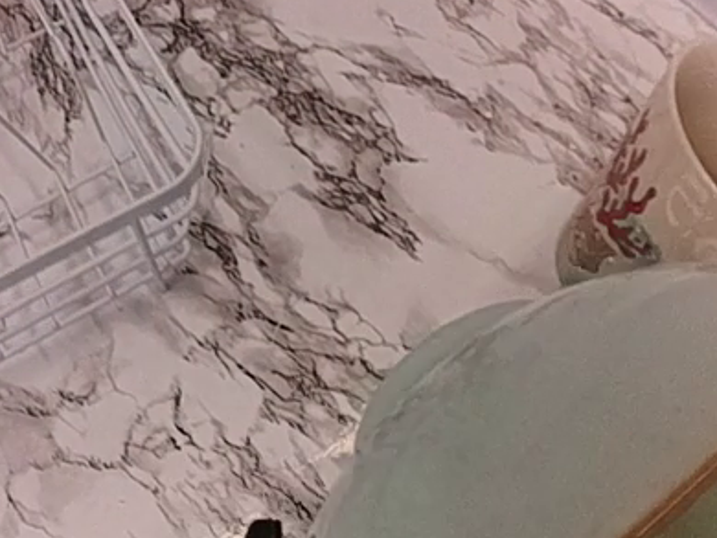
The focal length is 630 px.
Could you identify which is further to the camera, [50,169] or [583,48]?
[583,48]

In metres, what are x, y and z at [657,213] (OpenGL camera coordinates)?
(0.114, 0.019, -0.223)

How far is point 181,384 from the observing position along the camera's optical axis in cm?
28.3

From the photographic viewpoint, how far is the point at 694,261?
21.6 centimetres

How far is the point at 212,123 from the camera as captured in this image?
0.34 metres

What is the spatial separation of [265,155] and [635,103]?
23.9 centimetres

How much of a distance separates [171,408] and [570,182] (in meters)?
0.25

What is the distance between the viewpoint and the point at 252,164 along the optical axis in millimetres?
329

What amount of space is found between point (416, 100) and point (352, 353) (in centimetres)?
15.3

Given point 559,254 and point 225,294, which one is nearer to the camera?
point 225,294

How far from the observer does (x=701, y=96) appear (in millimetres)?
236

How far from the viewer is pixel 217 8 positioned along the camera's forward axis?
0.37m

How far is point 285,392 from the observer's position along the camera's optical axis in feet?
0.95

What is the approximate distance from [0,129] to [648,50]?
1.396ft

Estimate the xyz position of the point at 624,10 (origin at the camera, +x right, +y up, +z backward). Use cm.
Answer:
(19.8, 18.3, -40.9)

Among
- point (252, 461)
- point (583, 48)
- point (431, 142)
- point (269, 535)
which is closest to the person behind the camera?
point (269, 535)

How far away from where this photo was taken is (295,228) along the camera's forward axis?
31.8 cm

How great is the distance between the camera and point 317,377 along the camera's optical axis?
29.3cm

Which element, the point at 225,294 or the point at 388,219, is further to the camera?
the point at 388,219

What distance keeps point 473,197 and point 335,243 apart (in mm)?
80

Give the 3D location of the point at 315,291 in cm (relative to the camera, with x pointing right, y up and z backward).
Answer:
(-2.1, -1.1, -30.8)

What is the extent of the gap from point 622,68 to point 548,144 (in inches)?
3.71

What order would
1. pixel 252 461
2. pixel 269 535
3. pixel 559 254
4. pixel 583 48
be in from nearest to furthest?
pixel 269 535 → pixel 252 461 → pixel 559 254 → pixel 583 48
